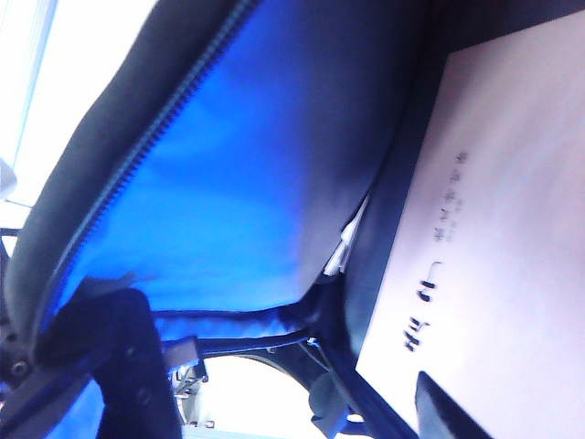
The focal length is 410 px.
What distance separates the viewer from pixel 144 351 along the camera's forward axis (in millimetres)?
149

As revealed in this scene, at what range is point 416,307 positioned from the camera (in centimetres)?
23.1

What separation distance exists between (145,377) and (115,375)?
1.1cm

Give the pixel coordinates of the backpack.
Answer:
(228, 165)

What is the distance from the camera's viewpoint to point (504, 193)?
191mm

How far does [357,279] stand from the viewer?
0.294 m

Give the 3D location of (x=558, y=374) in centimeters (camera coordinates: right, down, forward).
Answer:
(9.6, 5.8, 15.4)

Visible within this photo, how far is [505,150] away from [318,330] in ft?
0.606

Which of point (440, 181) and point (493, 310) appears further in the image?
point (440, 181)

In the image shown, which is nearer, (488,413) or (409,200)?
(488,413)

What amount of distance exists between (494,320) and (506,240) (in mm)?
36

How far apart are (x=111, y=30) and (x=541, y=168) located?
0.507 meters

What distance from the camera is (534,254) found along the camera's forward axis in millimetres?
172

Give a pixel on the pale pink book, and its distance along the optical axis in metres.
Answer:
[494,229], 0.192 metres

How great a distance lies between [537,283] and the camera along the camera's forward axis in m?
0.169

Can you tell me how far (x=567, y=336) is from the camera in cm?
15.4

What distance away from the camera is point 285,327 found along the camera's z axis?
0.967 feet

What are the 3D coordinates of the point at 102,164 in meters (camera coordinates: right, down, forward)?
(-0.053, -0.015, 0.114)

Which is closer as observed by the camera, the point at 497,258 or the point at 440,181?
the point at 497,258
